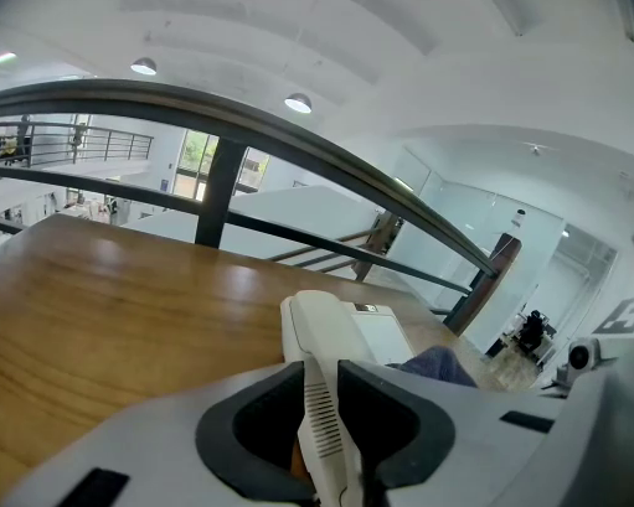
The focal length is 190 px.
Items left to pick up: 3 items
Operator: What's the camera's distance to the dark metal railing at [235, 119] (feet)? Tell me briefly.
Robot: The camera sees the dark metal railing at [235, 119] at a depth of 1.0 ft.
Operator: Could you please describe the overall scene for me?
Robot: This is a wide-angle view from a gripper over a wooden surface on an upper level of a bright indoor space with white walls and ceiling. A pale device sits between the gripper's jaws, and a dark railing runs behind the surface. Beyond it are windows, another railed level on the left, and a glass-walled room on the right.
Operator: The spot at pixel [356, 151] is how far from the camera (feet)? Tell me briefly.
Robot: The depth of the spot at pixel [356, 151] is 14.7 ft.
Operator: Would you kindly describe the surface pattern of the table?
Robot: The table has a wood grain pattern with a slightly shiny finish.
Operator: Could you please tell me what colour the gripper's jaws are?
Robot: The gripper's jaws are black.
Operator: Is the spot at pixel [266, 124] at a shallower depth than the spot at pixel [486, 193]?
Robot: yes
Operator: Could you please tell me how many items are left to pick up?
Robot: There are 3 items left to pick up.
